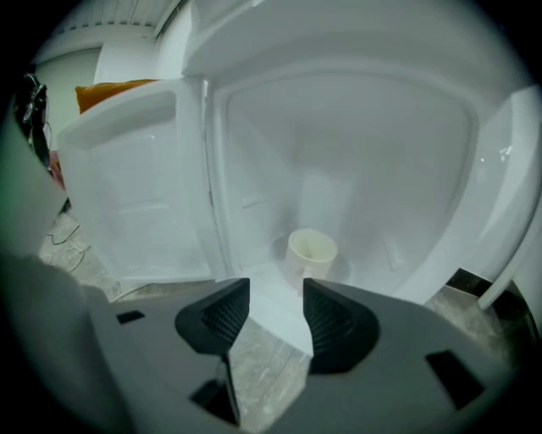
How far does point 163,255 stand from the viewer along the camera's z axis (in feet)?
0.672

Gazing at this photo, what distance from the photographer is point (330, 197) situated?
10.19 inches

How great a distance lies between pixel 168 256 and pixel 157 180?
15.1 cm

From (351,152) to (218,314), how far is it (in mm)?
286

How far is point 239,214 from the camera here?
0.212 metres

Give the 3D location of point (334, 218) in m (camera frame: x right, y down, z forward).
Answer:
(0.133, 0.004, 0.265)

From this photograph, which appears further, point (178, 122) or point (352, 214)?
point (352, 214)

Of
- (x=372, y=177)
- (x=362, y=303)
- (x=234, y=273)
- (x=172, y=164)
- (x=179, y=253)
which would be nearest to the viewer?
(x=362, y=303)

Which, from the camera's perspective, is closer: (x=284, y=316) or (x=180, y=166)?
(x=180, y=166)

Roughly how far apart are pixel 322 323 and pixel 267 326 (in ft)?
0.565

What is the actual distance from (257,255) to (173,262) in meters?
0.181

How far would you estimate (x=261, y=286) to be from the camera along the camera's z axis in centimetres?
24.3

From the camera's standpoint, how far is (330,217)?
0.271m

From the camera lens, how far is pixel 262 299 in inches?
8.90

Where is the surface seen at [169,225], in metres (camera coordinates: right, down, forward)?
(-0.178, 0.016, 0.185)

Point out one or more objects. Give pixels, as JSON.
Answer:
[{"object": "cup", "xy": [312, 249]}, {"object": "cabinet", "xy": [365, 143]}]

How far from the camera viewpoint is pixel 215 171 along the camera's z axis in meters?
0.160

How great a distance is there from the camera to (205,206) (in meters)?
0.184
